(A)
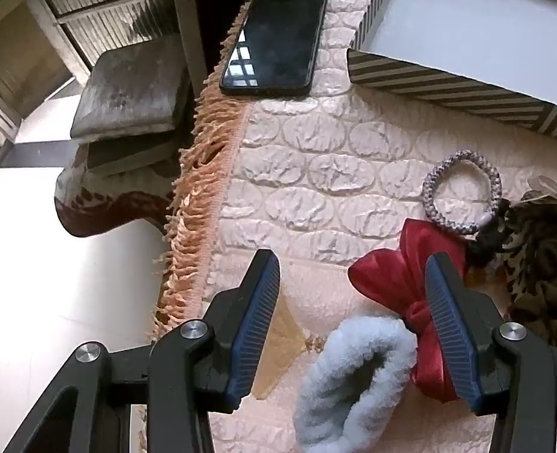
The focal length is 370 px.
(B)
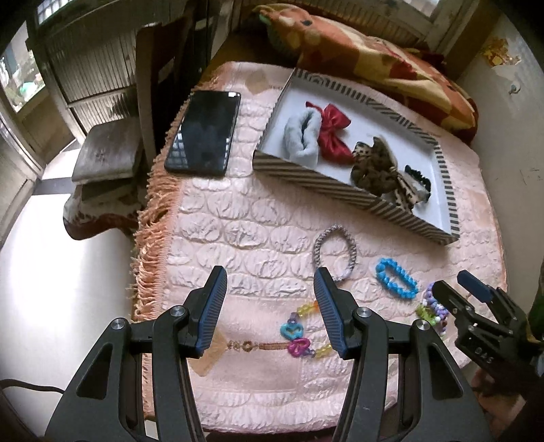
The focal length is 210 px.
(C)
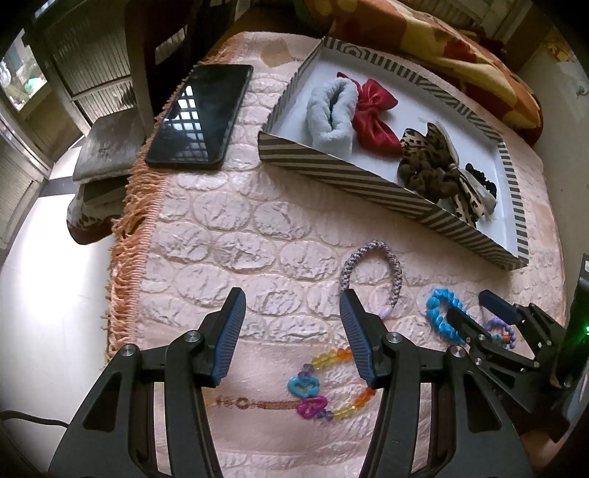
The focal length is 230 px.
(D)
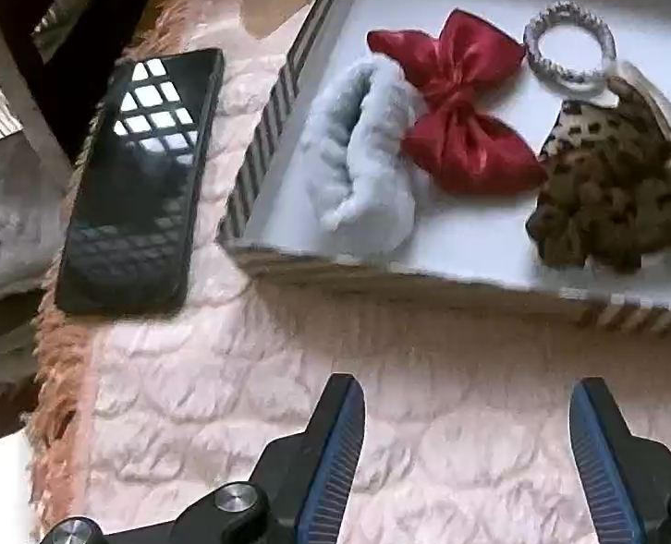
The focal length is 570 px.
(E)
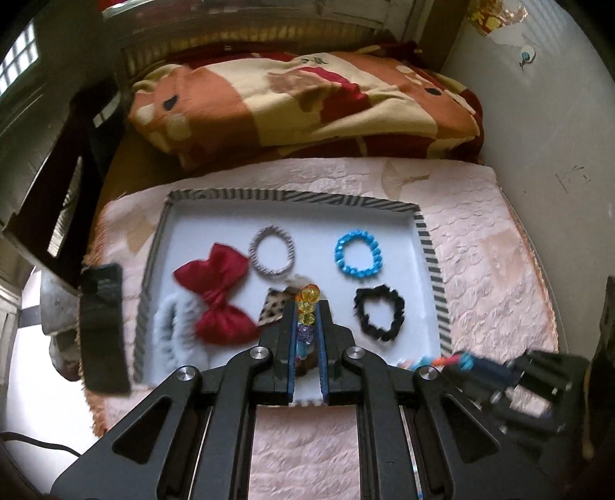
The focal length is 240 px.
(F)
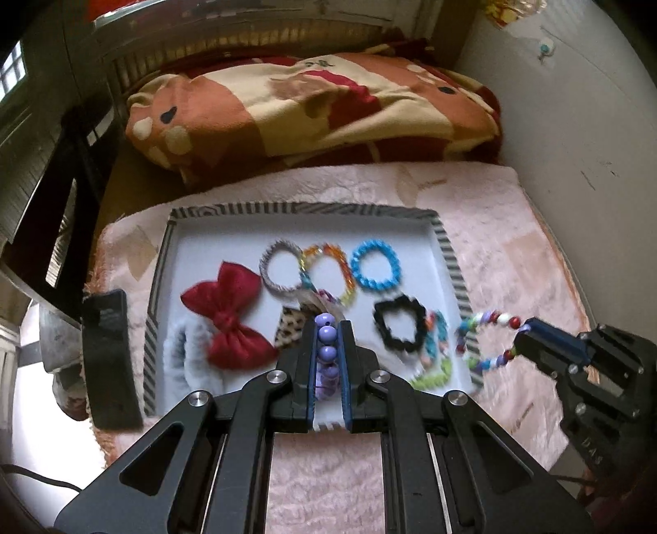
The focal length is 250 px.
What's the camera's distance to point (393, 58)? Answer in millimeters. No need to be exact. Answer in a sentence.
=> Seen from the camera, point (393, 58) lies at a depth of 408 mm.
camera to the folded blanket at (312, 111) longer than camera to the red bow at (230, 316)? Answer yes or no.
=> Yes.
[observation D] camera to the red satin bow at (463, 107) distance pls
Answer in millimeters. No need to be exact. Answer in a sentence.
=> The distance between the lens and the red satin bow at (463, 107) is 246 mm.
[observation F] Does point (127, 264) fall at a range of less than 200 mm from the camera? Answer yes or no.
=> No.
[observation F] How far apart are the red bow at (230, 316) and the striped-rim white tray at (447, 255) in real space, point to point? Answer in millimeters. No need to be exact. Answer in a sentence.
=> The actual distance between the red bow at (230, 316) and the striped-rim white tray at (447, 255) is close to 248 mm.
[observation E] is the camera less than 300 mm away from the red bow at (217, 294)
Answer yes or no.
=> Yes.
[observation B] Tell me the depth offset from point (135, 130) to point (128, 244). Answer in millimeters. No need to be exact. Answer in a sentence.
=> Subtracting the depth of point (135, 130) from that of point (128, 244) gives 356 mm.
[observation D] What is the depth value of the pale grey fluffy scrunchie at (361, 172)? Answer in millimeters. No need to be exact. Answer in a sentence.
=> Along the camera's viewing axis, the pale grey fluffy scrunchie at (361, 172) is 214 mm out.
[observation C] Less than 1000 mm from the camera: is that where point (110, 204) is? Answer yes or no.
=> Yes.
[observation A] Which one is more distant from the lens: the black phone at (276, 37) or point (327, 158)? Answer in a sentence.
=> Checking the black phone at (276, 37) against point (327, 158), the farther from the camera turns out to be the black phone at (276, 37).
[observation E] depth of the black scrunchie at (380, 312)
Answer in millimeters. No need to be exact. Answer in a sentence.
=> In camera coordinates, the black scrunchie at (380, 312) has a depth of 253 mm.
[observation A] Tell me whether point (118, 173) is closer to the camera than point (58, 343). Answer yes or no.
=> Yes.
